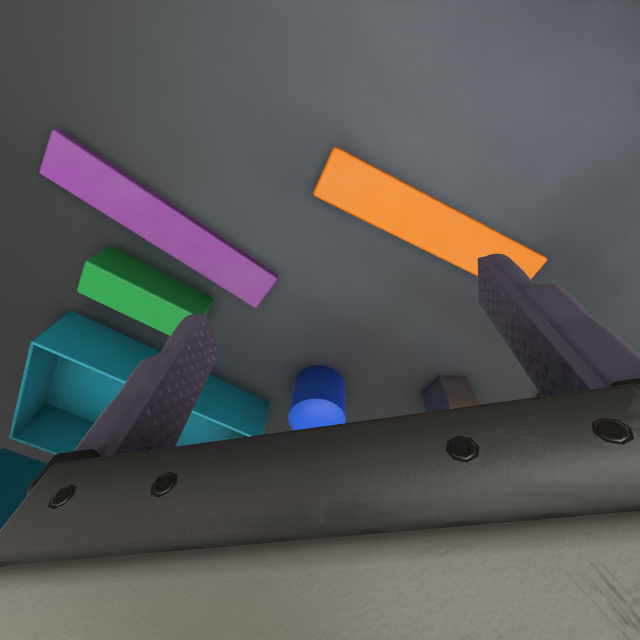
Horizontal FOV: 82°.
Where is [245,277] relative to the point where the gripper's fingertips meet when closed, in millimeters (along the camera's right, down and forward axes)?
(-67, -29, 142)

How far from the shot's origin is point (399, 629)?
3.9 centimetres

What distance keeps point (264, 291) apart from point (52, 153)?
17.2 centimetres

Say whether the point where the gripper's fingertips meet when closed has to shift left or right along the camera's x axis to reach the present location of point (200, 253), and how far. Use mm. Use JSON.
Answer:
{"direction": "left", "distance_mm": 100}

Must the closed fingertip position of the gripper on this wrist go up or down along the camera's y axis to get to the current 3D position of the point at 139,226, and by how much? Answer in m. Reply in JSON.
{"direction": "up", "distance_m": 0.065}

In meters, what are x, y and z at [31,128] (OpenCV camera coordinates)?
(-0.197, -0.131, 0.252)

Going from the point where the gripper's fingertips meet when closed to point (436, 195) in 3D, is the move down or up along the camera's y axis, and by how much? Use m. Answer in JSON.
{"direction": "up", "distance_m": 0.084}

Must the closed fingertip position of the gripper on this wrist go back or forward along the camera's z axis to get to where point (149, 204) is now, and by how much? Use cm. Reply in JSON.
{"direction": "forward", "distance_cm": 11.5}

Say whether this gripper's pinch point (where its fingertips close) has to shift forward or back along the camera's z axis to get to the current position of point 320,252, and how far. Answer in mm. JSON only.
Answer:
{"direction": "forward", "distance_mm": 137}

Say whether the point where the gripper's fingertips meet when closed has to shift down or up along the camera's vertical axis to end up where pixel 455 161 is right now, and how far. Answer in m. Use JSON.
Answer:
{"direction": "up", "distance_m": 0.103}

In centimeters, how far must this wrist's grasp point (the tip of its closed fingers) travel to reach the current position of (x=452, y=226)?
15.7

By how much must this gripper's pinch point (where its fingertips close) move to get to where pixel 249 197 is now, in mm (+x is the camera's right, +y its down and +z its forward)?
(-59, -84, 117)

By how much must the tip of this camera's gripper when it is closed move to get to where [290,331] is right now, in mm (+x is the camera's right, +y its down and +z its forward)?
(-34, 16, 176)

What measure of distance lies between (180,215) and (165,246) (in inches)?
1.14

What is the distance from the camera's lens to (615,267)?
286mm

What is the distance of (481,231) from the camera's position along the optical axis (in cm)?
26.8

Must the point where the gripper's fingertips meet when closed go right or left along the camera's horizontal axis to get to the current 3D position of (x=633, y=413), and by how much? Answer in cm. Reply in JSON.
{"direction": "right", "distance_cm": 3.9}

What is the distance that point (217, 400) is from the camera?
33.8 centimetres

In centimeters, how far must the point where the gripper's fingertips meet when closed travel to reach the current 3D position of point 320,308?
16.3

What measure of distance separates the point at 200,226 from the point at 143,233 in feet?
0.146
